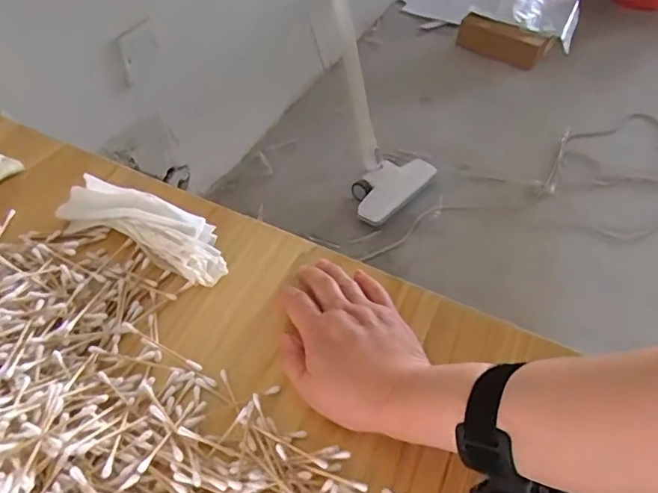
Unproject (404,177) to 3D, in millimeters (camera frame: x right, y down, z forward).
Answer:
(169, -154, 1218)

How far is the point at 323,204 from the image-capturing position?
1230 mm

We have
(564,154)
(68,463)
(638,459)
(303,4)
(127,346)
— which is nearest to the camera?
(638,459)

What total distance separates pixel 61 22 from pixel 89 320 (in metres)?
0.80

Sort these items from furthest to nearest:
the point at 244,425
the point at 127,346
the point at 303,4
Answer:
the point at 303,4
the point at 127,346
the point at 244,425

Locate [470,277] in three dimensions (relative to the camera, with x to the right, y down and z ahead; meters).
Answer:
(0.304, 0.066, 1.175)

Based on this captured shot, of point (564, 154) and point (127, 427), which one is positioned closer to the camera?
point (127, 427)

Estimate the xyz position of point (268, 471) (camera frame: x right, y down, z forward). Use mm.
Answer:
(-41, 152, 369)

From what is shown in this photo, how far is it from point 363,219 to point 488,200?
308mm

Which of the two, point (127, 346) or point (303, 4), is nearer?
point (127, 346)

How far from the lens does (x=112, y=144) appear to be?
2.943 feet

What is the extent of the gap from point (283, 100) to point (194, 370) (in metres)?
0.86

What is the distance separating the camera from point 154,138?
0.99 metres

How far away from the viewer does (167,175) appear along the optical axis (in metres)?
1.07

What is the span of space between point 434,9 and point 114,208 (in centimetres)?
144.5

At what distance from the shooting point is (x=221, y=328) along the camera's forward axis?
0.46 meters

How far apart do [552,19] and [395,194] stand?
0.77 m

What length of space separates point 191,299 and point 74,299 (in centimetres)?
9.2

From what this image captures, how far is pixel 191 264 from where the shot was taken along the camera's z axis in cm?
47.3

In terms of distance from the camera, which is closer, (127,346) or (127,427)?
(127,427)

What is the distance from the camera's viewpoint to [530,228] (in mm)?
1254

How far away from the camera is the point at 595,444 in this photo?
0.27 meters

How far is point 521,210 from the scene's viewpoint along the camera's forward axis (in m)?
1.27
